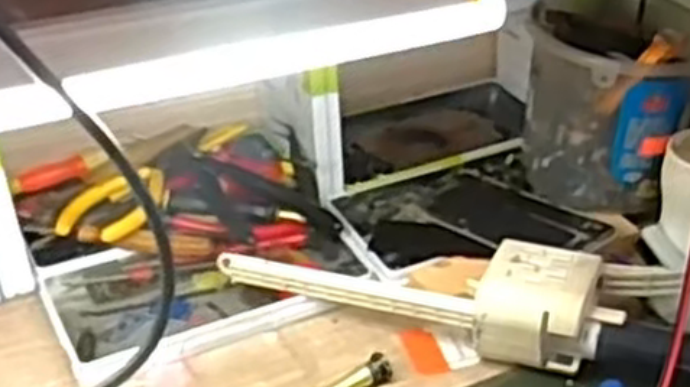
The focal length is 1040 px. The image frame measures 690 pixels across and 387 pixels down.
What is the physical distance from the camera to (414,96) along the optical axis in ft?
2.726

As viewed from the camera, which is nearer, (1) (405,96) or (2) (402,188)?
(2) (402,188)

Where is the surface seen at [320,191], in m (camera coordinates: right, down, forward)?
(-0.015, -0.001, 0.705)

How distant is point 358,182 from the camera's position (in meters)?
0.734

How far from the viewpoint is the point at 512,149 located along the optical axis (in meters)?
0.735

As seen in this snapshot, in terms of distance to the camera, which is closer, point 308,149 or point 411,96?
point 308,149

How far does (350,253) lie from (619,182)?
0.597 ft

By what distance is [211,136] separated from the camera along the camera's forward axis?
29.12 inches

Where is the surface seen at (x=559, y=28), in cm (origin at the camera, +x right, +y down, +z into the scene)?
(13.8, -10.7, 66.4)

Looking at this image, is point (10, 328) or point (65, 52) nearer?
point (65, 52)

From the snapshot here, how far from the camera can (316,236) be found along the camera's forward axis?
689 mm

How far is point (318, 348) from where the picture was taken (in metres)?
0.604

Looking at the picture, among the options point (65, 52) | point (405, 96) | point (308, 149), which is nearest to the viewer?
point (65, 52)

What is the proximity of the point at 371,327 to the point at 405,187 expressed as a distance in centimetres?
14.2

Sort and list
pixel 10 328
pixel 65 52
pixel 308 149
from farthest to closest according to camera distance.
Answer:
pixel 308 149, pixel 10 328, pixel 65 52

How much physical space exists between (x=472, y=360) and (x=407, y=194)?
171 millimetres

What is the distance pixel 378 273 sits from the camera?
643 mm

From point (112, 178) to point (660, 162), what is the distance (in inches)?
13.95

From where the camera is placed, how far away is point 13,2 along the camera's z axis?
14.35 inches

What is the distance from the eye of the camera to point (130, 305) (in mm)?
644

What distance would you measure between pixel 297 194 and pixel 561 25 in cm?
20.9

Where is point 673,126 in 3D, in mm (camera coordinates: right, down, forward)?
(207, -43, 639)

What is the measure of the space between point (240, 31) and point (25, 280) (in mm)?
311
